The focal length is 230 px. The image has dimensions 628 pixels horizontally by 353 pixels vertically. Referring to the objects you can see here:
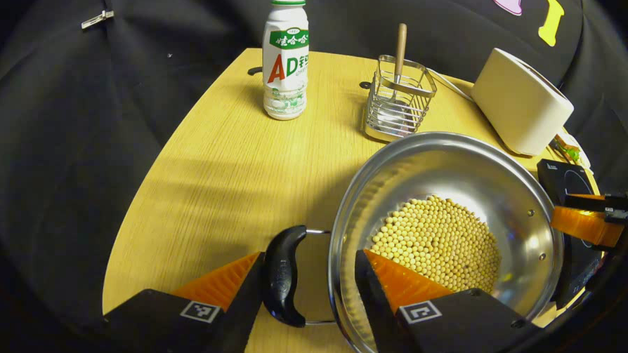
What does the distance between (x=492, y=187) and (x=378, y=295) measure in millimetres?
228

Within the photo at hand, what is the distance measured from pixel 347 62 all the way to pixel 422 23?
0.283 metres

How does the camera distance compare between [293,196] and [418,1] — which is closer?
[293,196]

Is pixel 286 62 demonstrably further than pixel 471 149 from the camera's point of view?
Yes

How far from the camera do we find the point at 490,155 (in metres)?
0.199

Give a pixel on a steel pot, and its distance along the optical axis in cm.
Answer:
[426, 170], 22.4 cm

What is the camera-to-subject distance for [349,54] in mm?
538

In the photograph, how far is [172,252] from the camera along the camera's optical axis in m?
0.173

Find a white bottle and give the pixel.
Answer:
[285, 57]

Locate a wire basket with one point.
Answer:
(396, 100)

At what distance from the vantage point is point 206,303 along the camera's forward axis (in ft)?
0.254

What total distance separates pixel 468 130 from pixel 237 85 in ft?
1.457

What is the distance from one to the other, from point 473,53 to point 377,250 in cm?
73.2

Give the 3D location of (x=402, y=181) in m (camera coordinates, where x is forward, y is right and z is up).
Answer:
(0.220, 0.092, -0.007)

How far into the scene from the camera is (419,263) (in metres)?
0.190

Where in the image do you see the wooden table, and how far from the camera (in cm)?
[215, 177], 23.6 cm

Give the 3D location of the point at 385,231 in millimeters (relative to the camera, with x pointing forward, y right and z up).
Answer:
(208, 69, -63)

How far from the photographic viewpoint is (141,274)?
0.149 meters

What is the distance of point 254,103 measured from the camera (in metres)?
0.332

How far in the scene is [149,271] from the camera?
0.154 metres
